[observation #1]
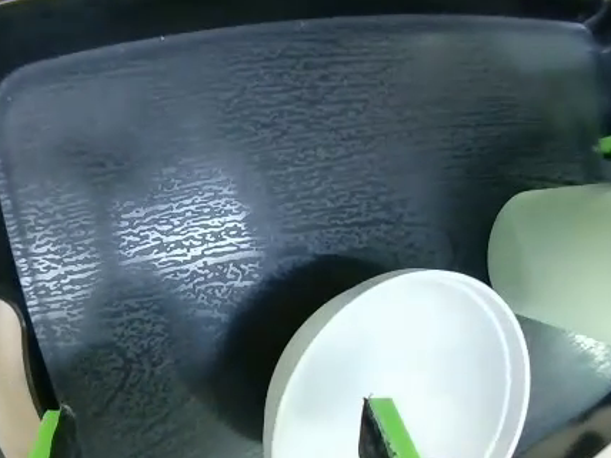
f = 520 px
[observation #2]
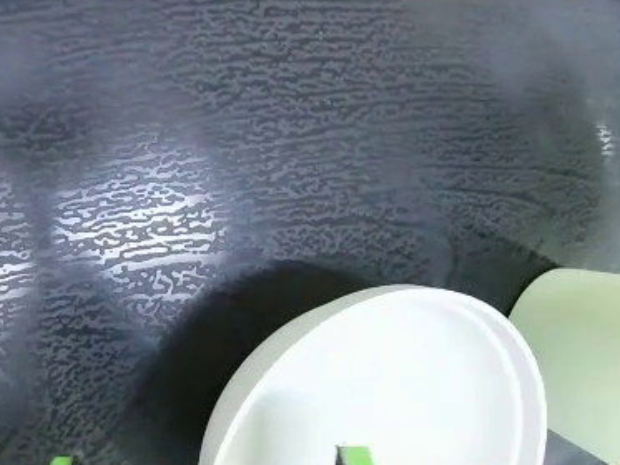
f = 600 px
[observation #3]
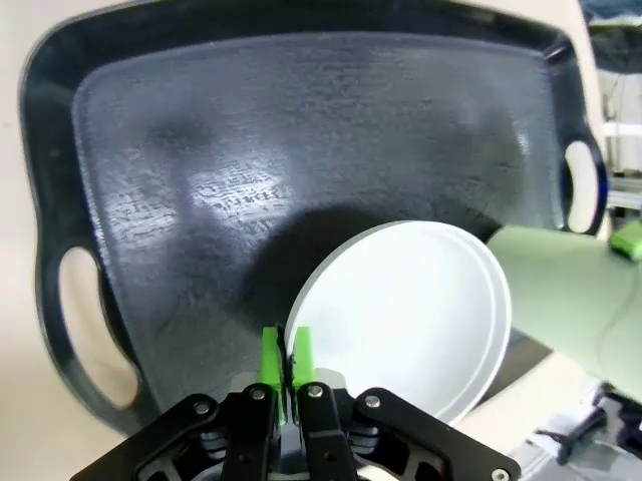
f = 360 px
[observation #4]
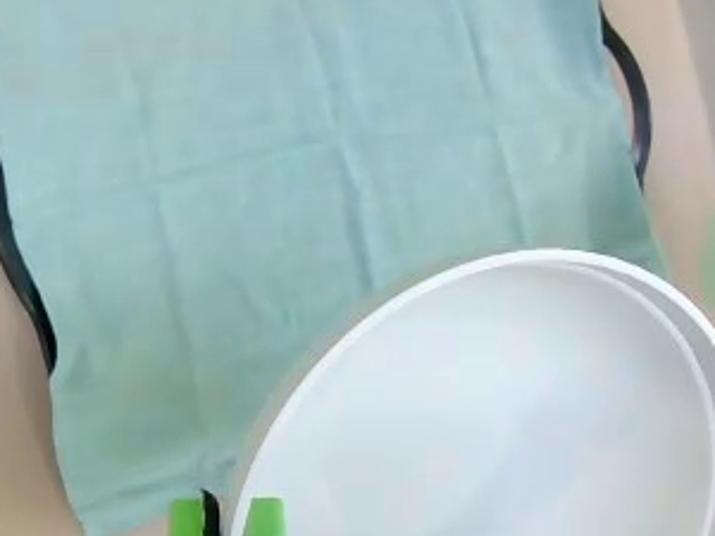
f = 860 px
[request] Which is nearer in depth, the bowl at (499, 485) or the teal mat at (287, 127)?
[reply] The bowl is in front.
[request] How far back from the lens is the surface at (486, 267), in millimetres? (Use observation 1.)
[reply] Estimated at 257 mm.
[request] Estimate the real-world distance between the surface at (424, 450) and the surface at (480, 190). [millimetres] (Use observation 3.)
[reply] That's roughly 197 mm.
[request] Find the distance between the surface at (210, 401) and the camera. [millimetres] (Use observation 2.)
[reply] About 186 mm from the camera.
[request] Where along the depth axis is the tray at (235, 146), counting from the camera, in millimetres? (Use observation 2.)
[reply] Estimated at 186 mm.
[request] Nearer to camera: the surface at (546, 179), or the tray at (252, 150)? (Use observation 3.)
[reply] The tray at (252, 150) is closest.
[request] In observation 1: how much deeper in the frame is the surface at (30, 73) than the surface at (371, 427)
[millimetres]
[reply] 45 mm farther.
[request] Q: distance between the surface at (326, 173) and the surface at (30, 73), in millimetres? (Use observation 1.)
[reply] Straight line: 127 mm.
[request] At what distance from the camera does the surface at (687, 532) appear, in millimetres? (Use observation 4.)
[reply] It's 191 mm away.
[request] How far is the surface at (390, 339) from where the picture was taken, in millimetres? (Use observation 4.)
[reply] Around 170 mm.
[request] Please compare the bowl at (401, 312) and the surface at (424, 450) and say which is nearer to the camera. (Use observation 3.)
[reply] The surface at (424, 450) is the nearer one.
